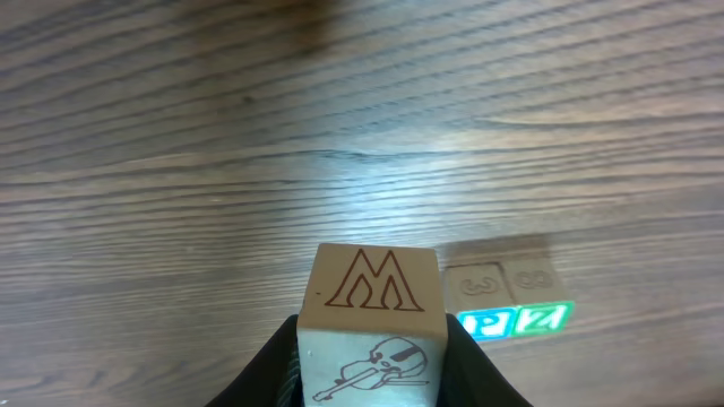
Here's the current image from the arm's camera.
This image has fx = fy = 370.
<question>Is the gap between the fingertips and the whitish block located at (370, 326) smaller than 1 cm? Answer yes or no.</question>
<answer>No</answer>
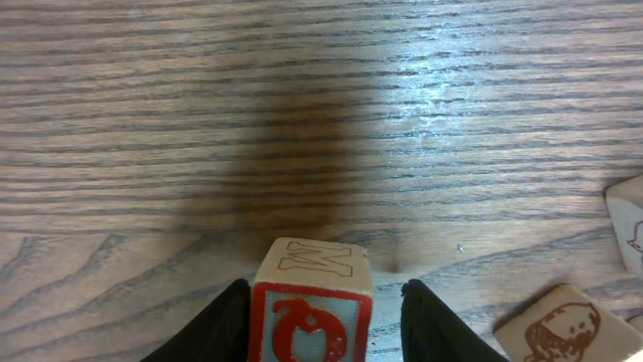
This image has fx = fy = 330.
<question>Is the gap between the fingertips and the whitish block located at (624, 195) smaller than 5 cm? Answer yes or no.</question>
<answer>No</answer>
